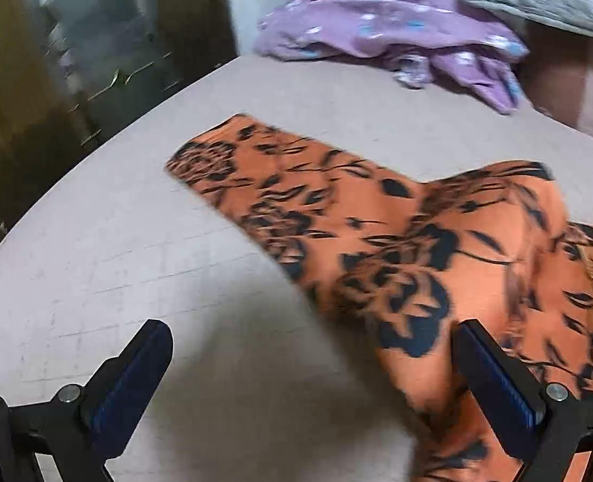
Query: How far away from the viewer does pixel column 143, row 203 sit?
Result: 11.6 inches
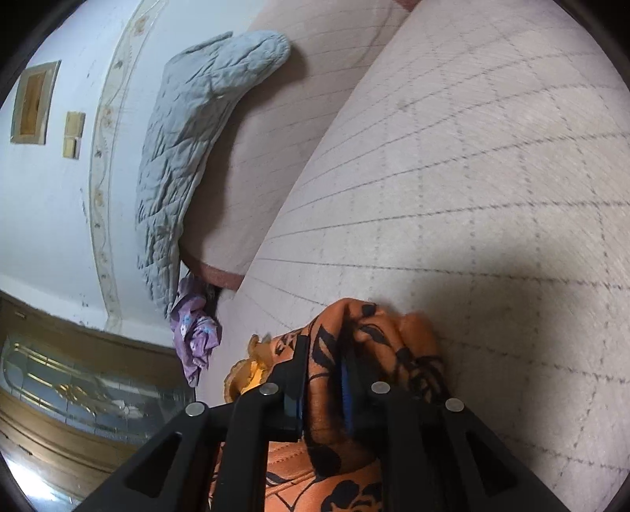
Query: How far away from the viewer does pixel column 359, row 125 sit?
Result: 8.5 inches
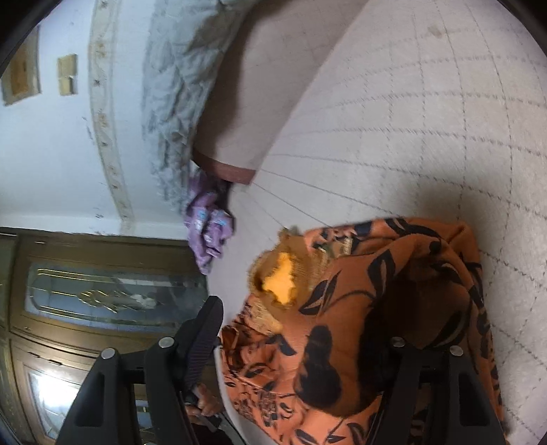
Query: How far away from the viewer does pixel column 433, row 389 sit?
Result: 1.8 inches
